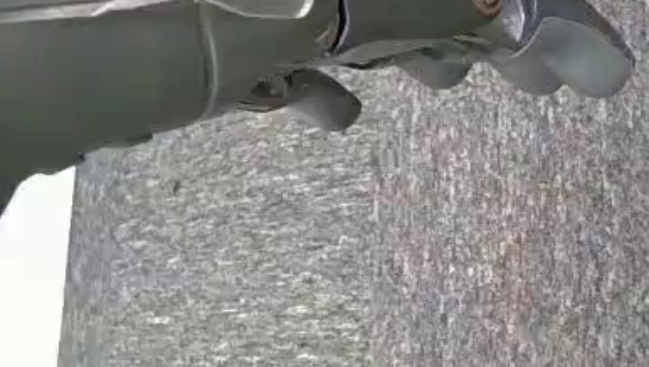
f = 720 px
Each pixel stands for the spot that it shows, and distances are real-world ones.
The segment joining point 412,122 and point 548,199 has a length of 18.4 centimetres.
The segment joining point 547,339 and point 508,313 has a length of 4.5 centimetres.
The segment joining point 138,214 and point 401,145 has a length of 44.5 centimetres.
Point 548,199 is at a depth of 64.0 centimetres.
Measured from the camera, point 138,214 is 105.1 centimetres away.
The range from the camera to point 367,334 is 74.8 centimetres.
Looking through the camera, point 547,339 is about 61.2 centimetres away.
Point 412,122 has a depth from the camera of 76.4 centimetres.
